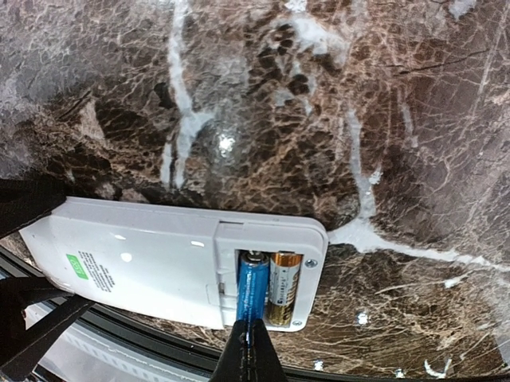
[request] Which sideways direction, as seen in the image, moves the gripper away from the gold battery located at column 284, row 287?
[reply] left
[request] Is the blue battery located at column 253, row 287 positioned more than 4 cm off the gripper's forward line of sight?
[reply] no
